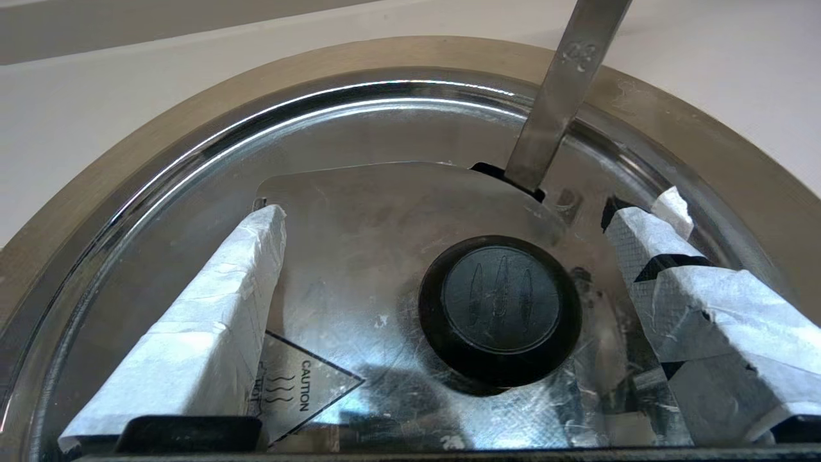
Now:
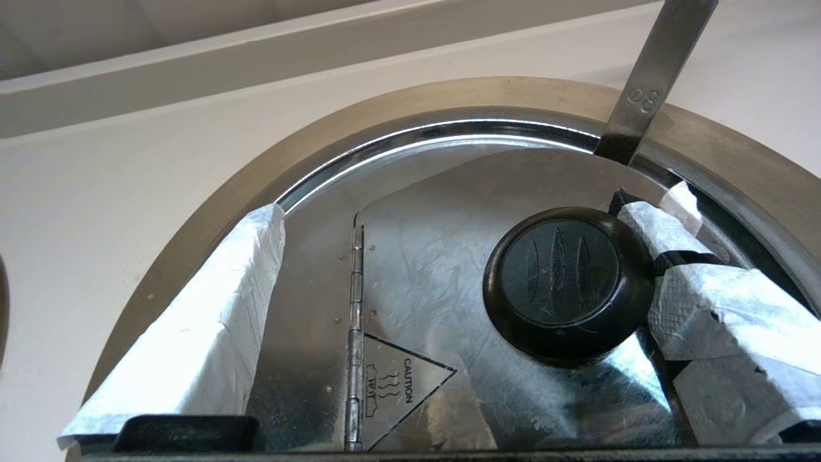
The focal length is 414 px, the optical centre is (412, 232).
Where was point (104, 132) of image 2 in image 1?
out of view
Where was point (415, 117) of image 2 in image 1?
[339, 77]
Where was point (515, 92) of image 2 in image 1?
[451, 53]
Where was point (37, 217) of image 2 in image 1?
out of view
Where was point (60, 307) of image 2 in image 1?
out of view
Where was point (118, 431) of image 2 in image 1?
on the gripper
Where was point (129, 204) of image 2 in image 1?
[2, 169]
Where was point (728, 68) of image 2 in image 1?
[680, 35]
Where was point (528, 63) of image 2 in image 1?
[470, 23]
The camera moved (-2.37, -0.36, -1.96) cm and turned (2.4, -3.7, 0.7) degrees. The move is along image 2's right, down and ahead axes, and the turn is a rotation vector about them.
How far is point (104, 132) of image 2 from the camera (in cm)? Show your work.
In image 1: out of view, so can't triangulate
Depth by eye ≈ 25.4 cm
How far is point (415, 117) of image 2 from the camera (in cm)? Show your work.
In image 1: (339, 77)
Lens distortion: small
With the camera's turn undone = (339, 77) rotated by (-2.4, 3.7, -0.7) degrees = (365, 99)
Shift in x = 365 - 415 = -50 px
Pixels from centre = 365 - 412 = -47 px
Depth = (focal length * move right - pixels from centre * move ahead) / shift = (414 * (-2.37) - (-47) * (-1.96)) / (-50) = (-981.18 - 92.12) / (-50) = -1073.3 / (-50) = 21.5 cm
